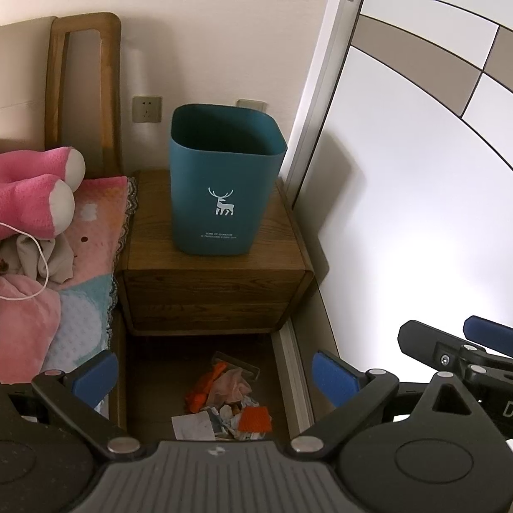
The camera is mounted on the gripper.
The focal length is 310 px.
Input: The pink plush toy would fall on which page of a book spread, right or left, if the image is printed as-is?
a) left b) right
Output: a) left
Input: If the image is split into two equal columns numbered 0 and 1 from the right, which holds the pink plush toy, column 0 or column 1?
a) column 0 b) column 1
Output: b) column 1
